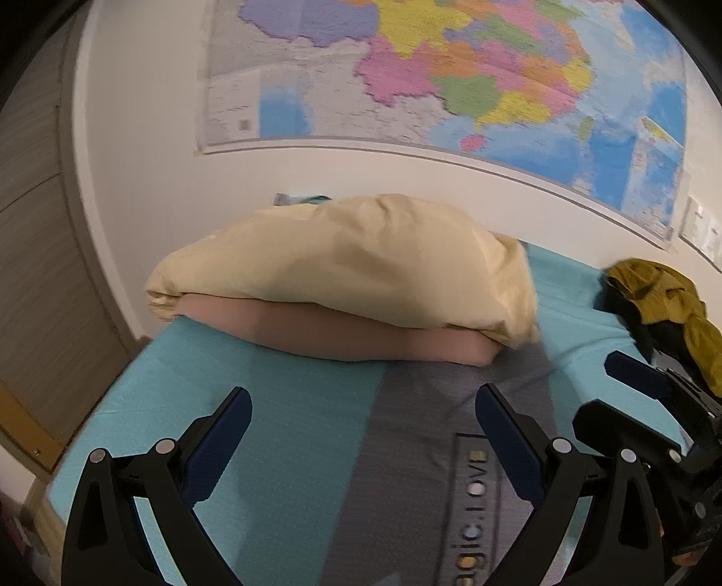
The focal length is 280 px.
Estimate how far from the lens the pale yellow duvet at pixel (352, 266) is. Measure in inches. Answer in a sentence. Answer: The depth of the pale yellow duvet at pixel (352, 266) is 8.5 in.
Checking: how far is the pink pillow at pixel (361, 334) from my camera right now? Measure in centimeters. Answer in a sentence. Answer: The range from the camera to the pink pillow at pixel (361, 334) is 22.5 cm.
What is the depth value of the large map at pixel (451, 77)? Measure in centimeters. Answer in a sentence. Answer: The large map at pixel (451, 77) appears at a camera distance of 28.7 cm.
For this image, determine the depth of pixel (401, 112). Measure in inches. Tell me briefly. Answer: Pixel (401, 112) has a depth from the camera of 13.5 in.
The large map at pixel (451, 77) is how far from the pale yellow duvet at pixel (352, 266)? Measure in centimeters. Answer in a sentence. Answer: The distance separating the pale yellow duvet at pixel (352, 266) and the large map at pixel (451, 77) is roughly 34.4 cm.
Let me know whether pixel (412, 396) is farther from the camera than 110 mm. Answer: Yes.
